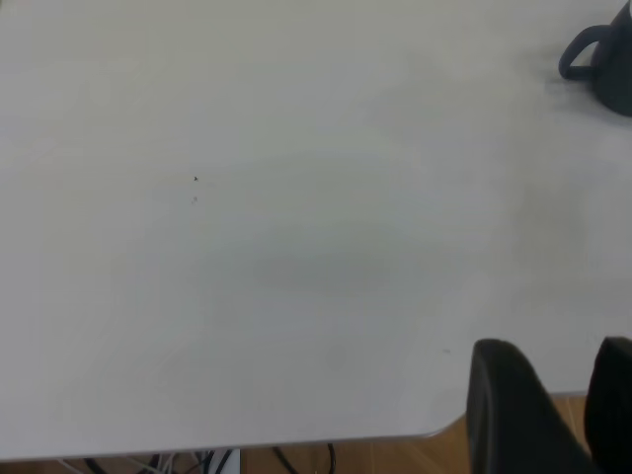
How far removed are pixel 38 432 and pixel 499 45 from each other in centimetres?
53.9

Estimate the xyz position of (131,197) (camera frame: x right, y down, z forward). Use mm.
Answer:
(-171, -42, 545)

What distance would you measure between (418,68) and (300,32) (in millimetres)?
128

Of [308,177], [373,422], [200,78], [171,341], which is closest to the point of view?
[373,422]

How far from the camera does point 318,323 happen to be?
0.488 meters

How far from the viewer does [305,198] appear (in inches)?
21.22

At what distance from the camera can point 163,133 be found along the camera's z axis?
0.574 m

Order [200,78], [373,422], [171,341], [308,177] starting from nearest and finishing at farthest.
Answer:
[373,422] → [171,341] → [308,177] → [200,78]

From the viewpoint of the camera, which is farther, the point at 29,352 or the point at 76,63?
the point at 76,63

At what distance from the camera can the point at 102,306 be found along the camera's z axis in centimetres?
50.0

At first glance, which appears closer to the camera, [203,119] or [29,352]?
[29,352]

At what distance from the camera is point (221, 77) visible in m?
0.603

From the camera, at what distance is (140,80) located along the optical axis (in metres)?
0.604

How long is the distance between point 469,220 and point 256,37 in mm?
292

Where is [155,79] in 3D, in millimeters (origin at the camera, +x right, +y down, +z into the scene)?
(-165, -163, 603)

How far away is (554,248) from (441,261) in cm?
9.5

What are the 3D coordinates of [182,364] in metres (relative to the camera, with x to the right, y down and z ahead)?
(-0.110, 0.095, 0.477)

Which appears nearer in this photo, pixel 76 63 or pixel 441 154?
pixel 441 154

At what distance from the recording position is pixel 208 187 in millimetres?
547

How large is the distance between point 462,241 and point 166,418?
0.278m

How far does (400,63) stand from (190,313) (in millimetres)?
320

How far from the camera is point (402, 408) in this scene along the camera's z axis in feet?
1.497

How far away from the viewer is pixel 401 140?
56.4 cm
